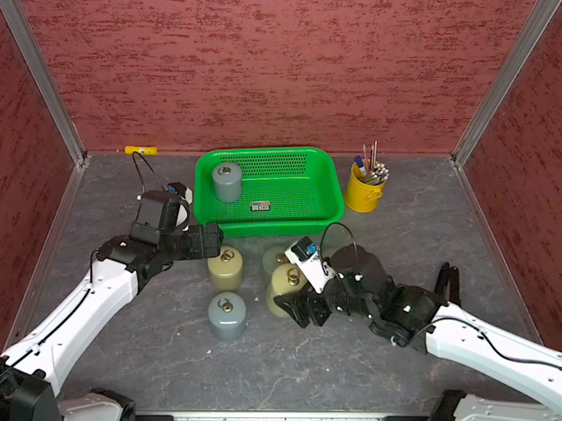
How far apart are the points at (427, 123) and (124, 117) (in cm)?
89.7
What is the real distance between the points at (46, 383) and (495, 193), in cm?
114.5
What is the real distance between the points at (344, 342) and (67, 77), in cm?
95.7
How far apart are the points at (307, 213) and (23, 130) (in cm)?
75.0
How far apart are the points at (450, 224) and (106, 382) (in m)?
0.924
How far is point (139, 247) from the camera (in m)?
0.592
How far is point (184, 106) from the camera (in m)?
1.132
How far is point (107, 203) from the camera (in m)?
1.119
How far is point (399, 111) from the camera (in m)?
1.149
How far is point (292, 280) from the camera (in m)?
0.749
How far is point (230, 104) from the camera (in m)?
1.127
